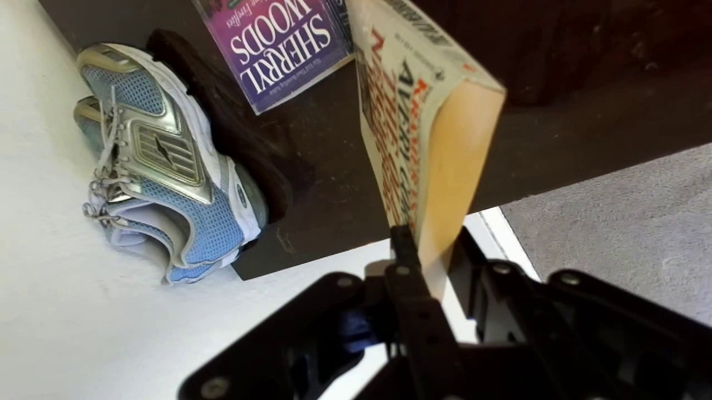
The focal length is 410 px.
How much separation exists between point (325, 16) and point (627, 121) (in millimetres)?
192

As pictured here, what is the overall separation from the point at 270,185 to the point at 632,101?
340mm

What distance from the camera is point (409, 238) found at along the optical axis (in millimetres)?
155

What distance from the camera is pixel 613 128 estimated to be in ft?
0.769

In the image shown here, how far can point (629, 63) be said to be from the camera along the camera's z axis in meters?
0.214

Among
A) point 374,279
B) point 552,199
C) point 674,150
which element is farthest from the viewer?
point 552,199

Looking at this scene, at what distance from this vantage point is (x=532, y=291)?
0.114 m

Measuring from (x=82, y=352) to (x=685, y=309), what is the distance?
1.304 meters

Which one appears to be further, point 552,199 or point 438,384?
point 552,199

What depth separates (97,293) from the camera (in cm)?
52.9

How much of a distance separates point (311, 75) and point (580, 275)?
0.230 metres

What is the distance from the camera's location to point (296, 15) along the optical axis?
0.277m

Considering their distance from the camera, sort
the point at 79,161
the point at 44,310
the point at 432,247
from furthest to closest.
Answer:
the point at 79,161 → the point at 44,310 → the point at 432,247

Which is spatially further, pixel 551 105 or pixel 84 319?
pixel 84 319

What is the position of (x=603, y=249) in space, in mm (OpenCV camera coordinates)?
(650, 123, 1084)

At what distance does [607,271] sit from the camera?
1113mm

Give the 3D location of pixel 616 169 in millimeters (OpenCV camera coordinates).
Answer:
(154, -20, 245)

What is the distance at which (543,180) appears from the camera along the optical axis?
10.79 inches

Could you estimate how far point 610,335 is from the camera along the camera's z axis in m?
0.109

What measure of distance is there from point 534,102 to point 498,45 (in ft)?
0.135

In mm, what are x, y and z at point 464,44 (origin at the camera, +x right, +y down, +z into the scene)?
(66, -100, 257)

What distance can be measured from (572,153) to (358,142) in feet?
0.539

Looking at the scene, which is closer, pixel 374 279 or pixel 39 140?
pixel 374 279
